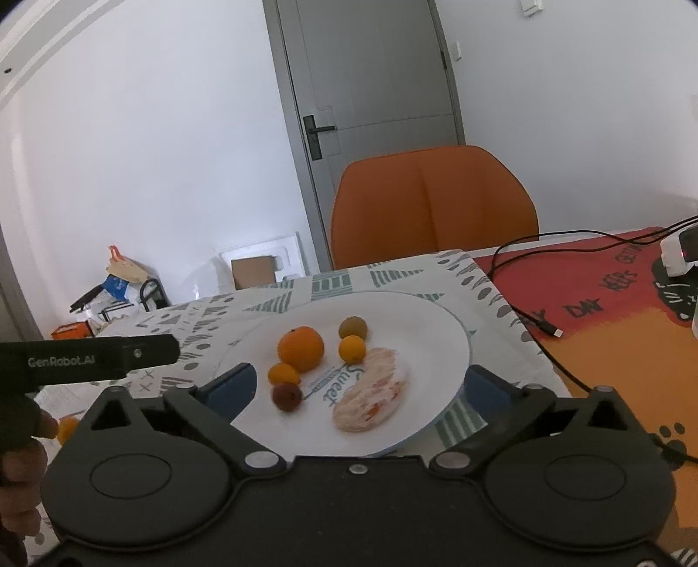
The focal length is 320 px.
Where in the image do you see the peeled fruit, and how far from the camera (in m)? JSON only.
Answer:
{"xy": [371, 396], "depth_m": 0.216}

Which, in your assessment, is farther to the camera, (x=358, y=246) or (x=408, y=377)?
(x=358, y=246)

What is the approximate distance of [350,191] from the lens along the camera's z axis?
27.24 inches

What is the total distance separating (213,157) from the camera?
4.902 ft

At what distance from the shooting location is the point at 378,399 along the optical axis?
0.694ft

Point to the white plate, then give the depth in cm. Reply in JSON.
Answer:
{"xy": [441, 331], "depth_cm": 25.7}

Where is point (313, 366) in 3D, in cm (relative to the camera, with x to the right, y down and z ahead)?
(-4.0, 6.8, 28.2)

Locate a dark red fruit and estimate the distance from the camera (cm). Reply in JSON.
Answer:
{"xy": [287, 396], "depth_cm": 23.5}

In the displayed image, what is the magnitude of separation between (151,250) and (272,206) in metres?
0.817

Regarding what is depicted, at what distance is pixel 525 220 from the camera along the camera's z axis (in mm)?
645

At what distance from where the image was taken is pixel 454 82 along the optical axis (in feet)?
4.507

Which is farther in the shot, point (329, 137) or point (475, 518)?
point (329, 137)

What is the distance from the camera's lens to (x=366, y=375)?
248 mm

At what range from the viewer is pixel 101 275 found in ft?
5.535

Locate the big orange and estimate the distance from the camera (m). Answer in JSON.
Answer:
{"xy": [301, 347], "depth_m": 0.277}

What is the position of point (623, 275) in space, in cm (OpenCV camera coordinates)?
(35.0, -1.7, 32.7)

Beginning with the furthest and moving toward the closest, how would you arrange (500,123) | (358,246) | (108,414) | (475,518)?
(500,123) → (358,246) → (108,414) → (475,518)

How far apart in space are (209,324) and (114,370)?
1.001 feet

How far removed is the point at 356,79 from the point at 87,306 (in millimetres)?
2033

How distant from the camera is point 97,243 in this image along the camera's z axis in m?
1.603

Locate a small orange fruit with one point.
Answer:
(67, 428)

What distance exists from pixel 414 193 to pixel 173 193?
145.3 cm
